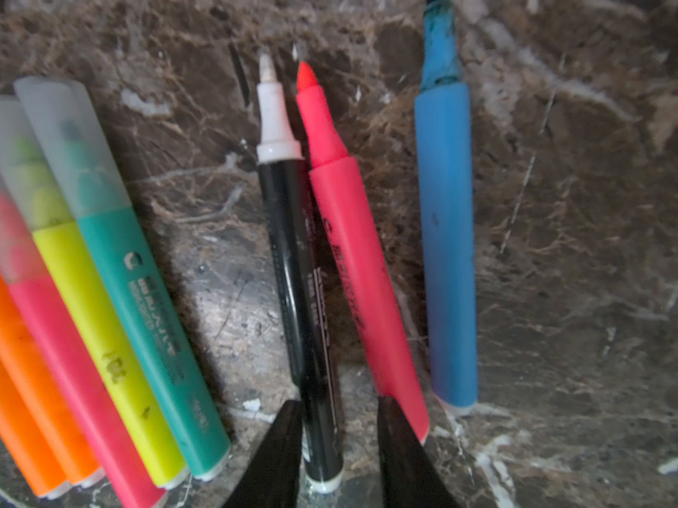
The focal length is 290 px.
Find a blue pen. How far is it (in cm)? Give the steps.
Position in the image: (443, 99)
Endpoints: (420, 208), (472, 206)
Apparent span = √((472 − 420)² + (208 − 206)²) = 52 px
True span ≈ 1.4 cm
Distance from the camera = focal length × true span ÷ apparent span = 290 × 1.4 ÷ 52 = 7.8 cm
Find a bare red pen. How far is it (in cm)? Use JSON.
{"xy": [336, 177], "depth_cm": 8.1}
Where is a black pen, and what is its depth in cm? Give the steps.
Position in the image: (282, 164)
Endpoints: (276, 276), (319, 269)
Apparent span = √((319 − 276)² + (276 − 269)²) = 44 px
True span ≈ 1.3 cm
Distance from the camera = focal length × true span ÷ apparent span = 290 × 1.3 ÷ 44 = 8.6 cm
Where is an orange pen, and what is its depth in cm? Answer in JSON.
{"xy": [45, 403], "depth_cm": 10.1}
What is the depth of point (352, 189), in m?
0.08
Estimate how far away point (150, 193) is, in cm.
9.6
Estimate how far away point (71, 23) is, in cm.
8.5
